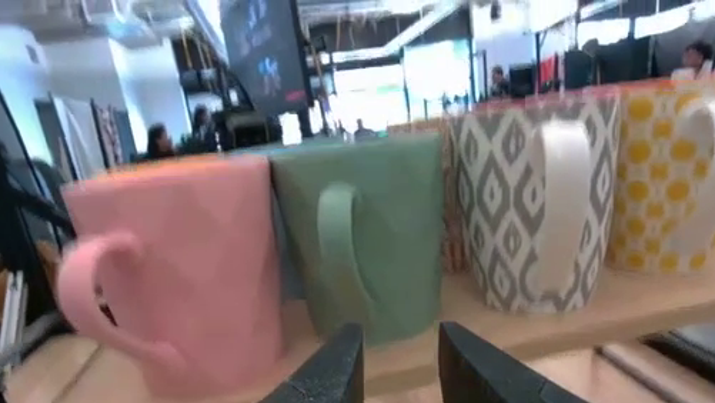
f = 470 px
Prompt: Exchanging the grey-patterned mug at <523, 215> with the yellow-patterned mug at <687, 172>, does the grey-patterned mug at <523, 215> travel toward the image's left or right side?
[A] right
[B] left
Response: [A]

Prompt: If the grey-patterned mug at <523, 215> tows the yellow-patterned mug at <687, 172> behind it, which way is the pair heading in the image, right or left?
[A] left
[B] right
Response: [A]

